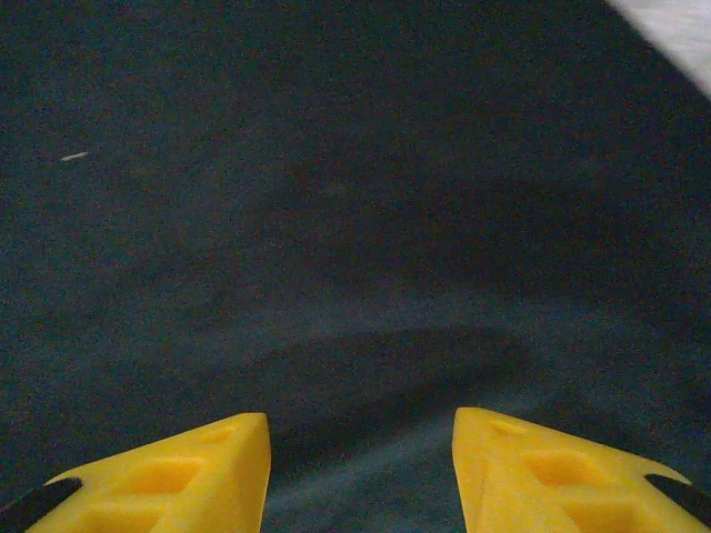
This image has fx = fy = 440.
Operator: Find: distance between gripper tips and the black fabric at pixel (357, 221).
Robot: about 56mm
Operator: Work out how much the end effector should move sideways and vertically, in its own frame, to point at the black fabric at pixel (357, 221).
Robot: left: 1mm, up: 31mm
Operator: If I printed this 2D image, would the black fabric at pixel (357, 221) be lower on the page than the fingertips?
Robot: no
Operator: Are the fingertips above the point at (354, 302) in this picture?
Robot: no
